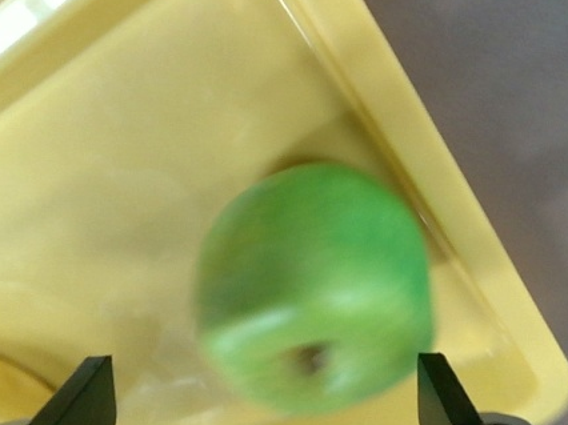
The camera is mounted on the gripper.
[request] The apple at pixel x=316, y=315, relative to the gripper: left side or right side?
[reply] The answer is right.
